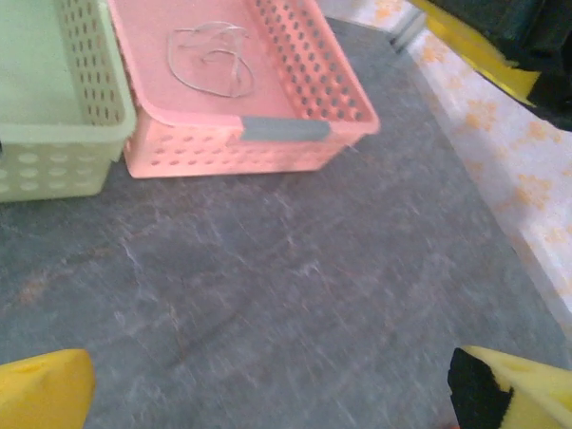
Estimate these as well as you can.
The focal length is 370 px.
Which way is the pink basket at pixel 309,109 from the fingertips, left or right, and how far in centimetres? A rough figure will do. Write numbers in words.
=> four centimetres right
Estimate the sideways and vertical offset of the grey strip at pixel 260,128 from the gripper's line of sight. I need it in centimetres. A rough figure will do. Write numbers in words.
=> one centimetre left, then two centimetres up
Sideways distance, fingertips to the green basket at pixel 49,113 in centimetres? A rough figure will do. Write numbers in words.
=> sixteen centimetres left
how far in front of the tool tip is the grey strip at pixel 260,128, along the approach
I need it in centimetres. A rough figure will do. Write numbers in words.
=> nineteen centimetres
